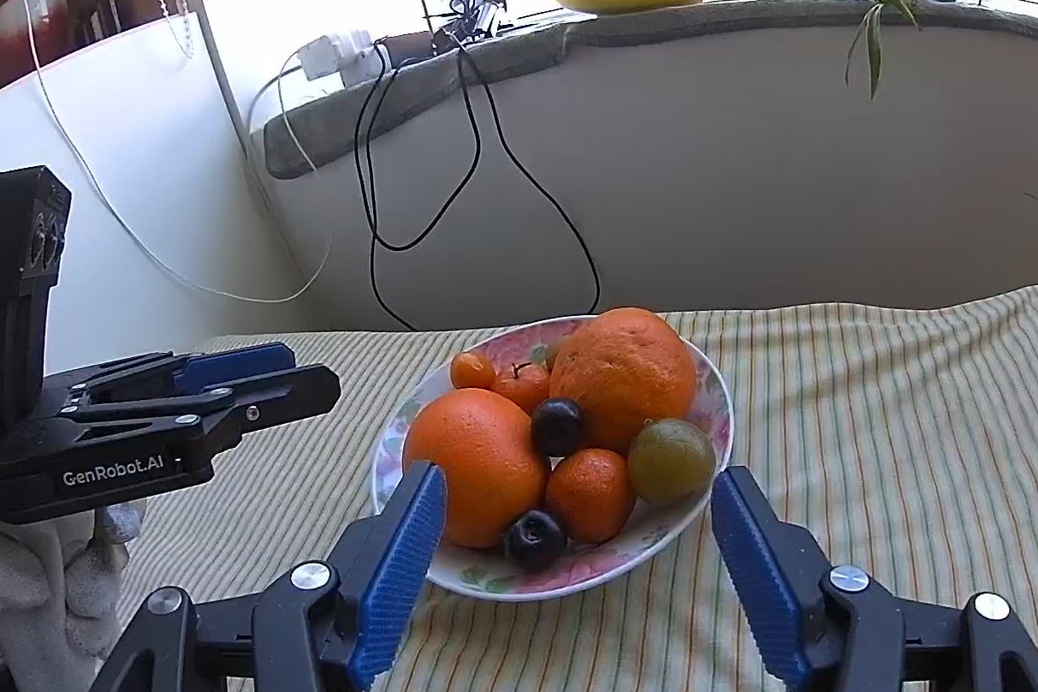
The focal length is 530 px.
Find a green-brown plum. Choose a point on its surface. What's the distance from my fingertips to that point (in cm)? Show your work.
Where the fingertips would meet: pixel (577, 484), depth ≈ 12.9 cm
Green-brown plum: pixel (670, 459), depth ≈ 18.7 cm
Ahead = object depth - fingertip depth = 18.7 - 12.9 = 5.8 cm
Right of the fingertips ≈ 3.4 cm
Down from the fingertips ≈ 0.7 cm
Straight-line distance = √(ahead² + right² + down²) = √(5.8² + 3.4² + 0.7²) = 6.8 cm
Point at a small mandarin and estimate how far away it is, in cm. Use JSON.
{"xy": [590, 494], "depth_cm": 19.3}
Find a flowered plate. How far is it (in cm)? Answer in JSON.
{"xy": [708, 388], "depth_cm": 24.6}
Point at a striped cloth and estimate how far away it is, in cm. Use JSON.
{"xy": [913, 484], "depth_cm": 19.9}
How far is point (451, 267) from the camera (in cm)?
59.4
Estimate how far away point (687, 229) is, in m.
0.503
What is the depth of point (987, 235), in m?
0.409
